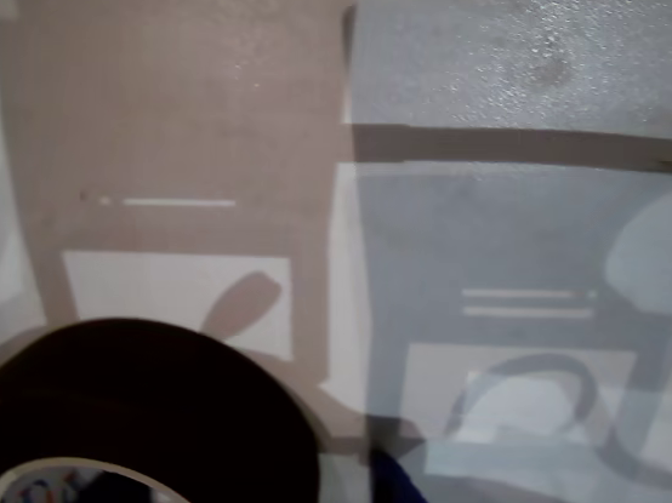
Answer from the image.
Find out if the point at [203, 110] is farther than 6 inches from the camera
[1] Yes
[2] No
[2]
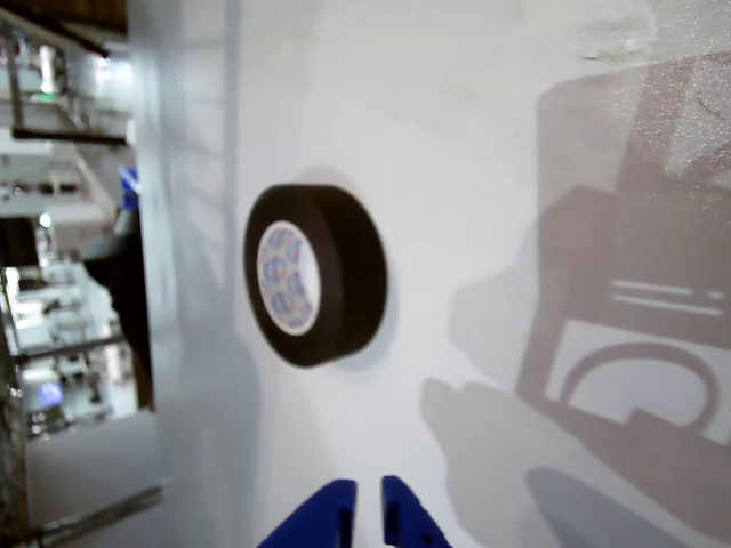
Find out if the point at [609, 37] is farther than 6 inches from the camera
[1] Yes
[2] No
[2]
